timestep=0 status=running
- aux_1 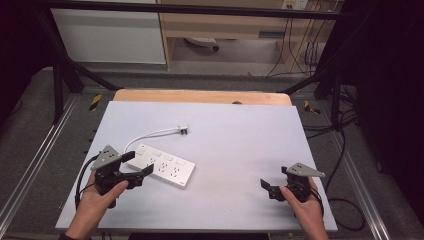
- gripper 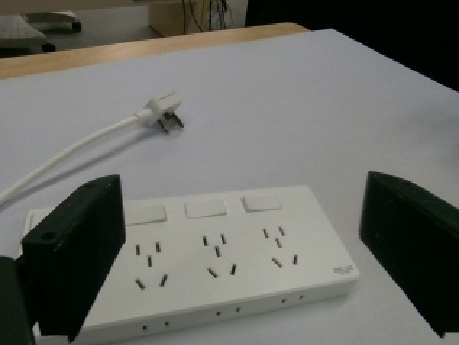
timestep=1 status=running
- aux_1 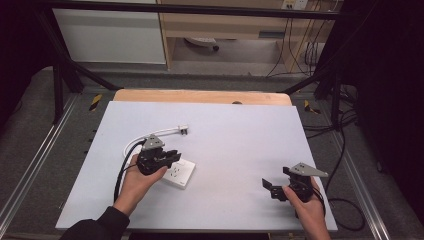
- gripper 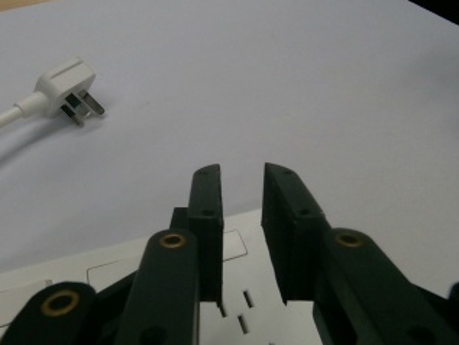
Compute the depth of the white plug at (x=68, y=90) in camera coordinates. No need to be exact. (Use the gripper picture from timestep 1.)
8 in.
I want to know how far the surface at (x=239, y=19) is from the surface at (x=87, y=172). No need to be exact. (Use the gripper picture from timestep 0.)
71 in.
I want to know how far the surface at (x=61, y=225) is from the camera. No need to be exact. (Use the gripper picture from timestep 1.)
7 in.
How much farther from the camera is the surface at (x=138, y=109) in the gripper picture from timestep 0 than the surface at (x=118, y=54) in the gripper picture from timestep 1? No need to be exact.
3 in.
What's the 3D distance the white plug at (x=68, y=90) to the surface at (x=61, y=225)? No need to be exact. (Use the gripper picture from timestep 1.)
3 in.
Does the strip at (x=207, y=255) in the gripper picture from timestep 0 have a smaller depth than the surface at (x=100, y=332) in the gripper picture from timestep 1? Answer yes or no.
No.
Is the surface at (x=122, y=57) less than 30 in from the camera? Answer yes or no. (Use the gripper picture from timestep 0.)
Yes.
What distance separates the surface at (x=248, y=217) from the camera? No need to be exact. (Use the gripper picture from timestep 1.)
7 in.
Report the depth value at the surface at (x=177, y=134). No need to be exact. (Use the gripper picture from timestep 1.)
9 in.
